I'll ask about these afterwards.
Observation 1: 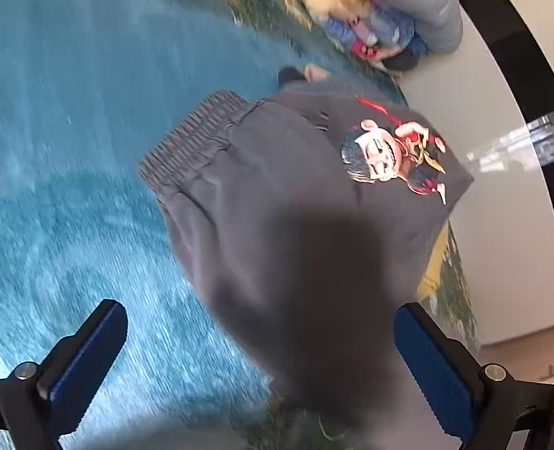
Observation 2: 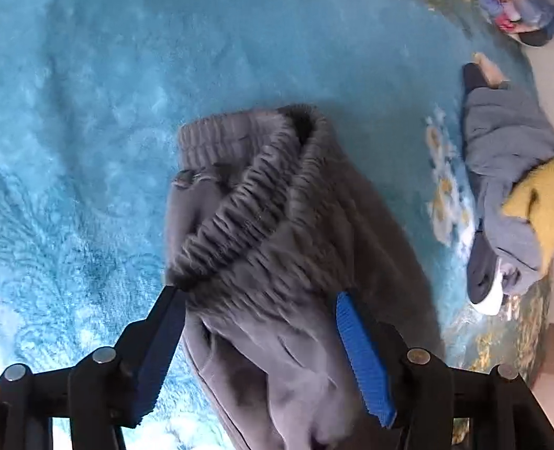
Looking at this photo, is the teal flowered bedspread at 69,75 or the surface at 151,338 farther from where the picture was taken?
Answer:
The teal flowered bedspread at 69,75.
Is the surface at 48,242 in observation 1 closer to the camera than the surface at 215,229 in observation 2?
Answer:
Nope.
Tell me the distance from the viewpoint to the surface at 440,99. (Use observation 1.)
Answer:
140.1 centimeters.
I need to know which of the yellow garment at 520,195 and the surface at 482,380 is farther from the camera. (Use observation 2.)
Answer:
The yellow garment at 520,195.
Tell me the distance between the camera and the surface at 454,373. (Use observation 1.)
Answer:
6.8 centimeters.
